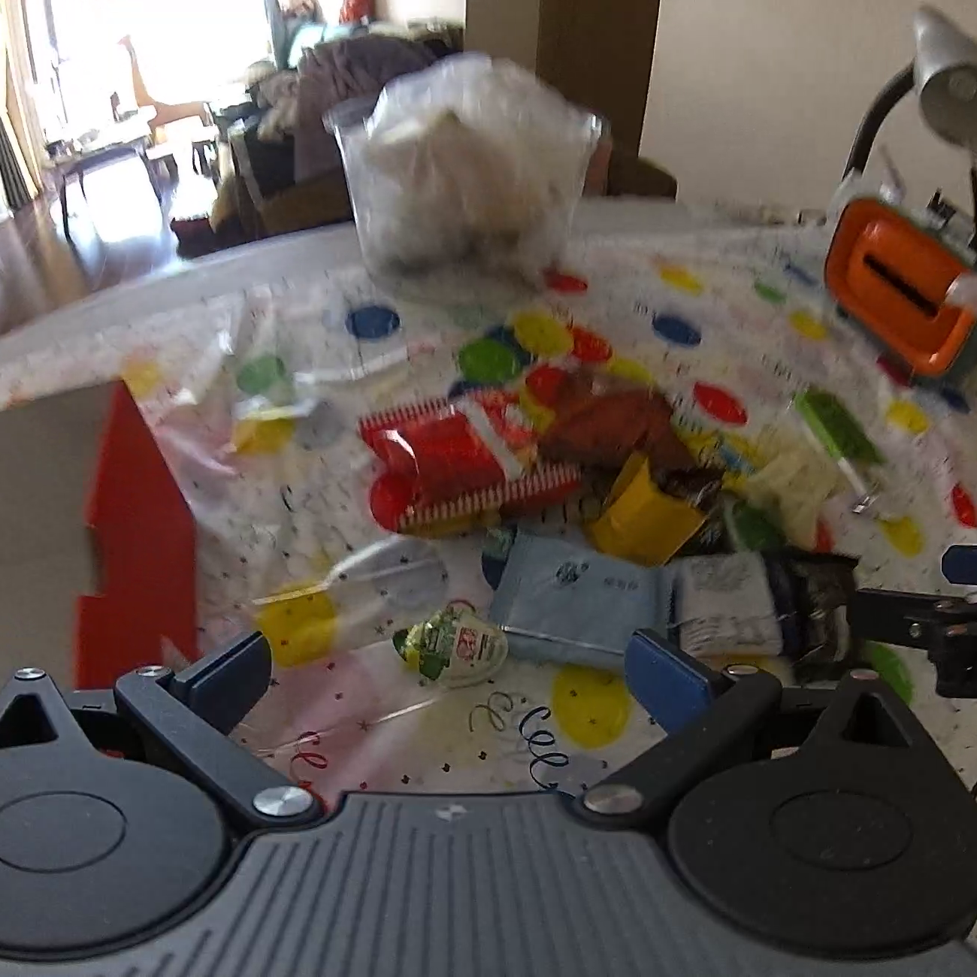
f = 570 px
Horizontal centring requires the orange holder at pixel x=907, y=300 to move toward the left.
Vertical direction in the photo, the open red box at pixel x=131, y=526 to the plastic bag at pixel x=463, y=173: up.
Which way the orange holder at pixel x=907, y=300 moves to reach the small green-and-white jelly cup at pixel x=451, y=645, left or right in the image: left.
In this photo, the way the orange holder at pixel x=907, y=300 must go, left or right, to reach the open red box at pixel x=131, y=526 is left.
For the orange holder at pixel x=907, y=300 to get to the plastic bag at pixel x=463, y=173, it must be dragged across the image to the left.
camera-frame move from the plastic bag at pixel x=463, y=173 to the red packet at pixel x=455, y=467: 0.7 centimetres to the left, 21.3 centimetres down and 6.8 centimetres back
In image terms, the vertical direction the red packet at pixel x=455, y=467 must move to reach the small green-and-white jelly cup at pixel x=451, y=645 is down.
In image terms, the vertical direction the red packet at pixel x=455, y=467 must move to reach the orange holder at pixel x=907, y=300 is up.
